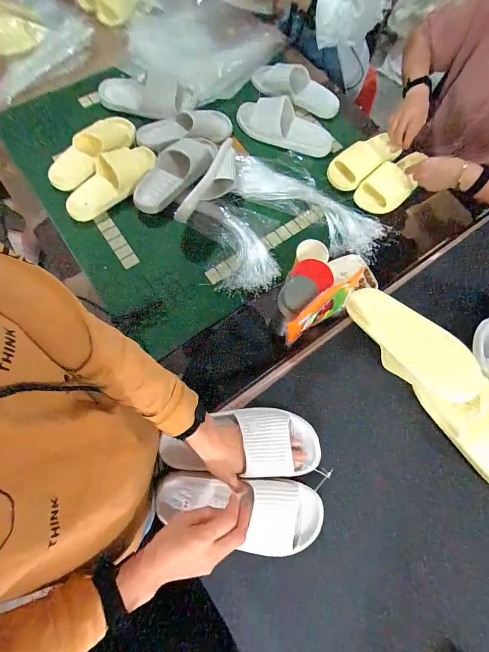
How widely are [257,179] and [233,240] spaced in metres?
0.193

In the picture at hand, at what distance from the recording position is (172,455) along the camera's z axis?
51.5 centimetres

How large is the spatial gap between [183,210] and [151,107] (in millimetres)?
314

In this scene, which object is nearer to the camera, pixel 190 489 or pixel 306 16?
pixel 190 489

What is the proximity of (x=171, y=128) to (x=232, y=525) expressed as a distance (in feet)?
2.898

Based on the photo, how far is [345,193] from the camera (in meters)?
0.829

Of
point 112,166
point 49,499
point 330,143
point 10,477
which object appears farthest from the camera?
point 330,143

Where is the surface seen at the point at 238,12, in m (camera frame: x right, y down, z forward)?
(-0.016, -0.854, 0.843)

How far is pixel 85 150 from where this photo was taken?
76.9 cm

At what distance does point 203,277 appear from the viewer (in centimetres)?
74.8

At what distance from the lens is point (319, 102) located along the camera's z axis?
855 millimetres

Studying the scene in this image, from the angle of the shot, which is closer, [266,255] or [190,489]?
[190,489]

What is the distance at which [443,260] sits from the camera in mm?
670

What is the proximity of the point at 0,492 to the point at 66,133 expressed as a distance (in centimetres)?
87.5

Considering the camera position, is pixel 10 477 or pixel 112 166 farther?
pixel 112 166

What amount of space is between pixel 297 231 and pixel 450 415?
52.4cm

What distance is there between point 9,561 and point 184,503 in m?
0.308

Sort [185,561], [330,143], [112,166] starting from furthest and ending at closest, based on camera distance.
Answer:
1. [330,143]
2. [112,166]
3. [185,561]

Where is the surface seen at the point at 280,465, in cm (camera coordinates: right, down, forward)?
(5.6, 21.9, 48.6)

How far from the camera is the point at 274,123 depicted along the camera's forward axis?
2.754ft

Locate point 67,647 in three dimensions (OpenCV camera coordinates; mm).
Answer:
(-177, 321, 308)

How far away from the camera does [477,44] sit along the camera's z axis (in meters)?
0.752

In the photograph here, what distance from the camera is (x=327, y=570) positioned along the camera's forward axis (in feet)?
2.069
